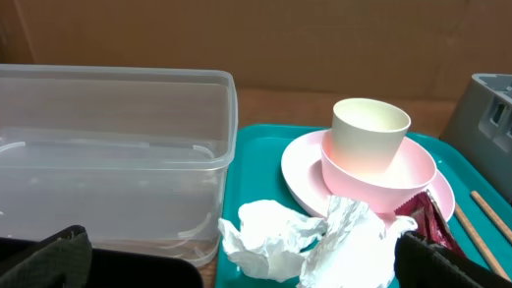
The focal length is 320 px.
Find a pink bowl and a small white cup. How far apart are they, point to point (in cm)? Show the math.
Pink bowl: at (406, 171), depth ≈ 35.2 cm
Small white cup: at (370, 135), depth ≈ 30.1 cm
Offset in the image plane ≈ 7.2 cm
Depth offset = 35.2 - 30.1 = 5.1 cm
Distance = √(offset in the image plane² + depth offset²) = √(7.2² + 5.1²) = 8.8 cm
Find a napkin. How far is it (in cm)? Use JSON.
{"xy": [322, 249], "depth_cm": 20.1}
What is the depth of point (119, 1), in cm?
55.5
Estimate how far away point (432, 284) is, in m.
0.078
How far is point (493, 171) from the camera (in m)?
0.376
